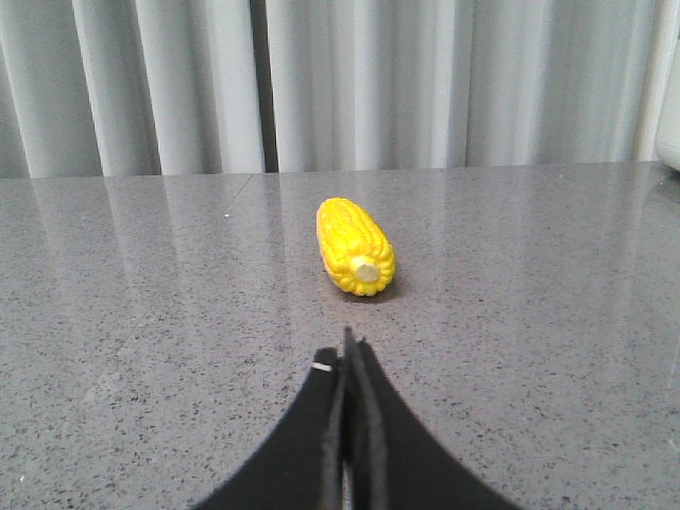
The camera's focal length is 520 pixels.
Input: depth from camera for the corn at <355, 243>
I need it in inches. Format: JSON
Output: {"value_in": 14.3}
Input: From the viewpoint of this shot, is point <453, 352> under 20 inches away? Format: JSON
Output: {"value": true}
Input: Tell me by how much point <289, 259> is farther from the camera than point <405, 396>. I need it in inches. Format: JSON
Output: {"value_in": 6.9}
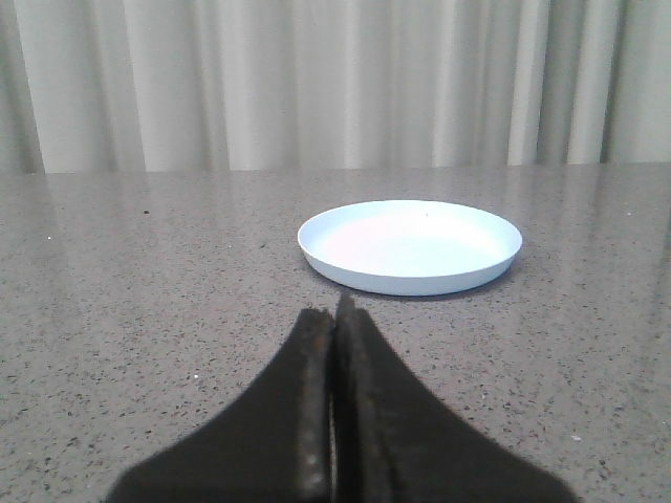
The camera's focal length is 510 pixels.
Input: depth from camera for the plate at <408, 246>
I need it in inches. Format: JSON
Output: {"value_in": 18.0}
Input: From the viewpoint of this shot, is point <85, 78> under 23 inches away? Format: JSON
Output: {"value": false}
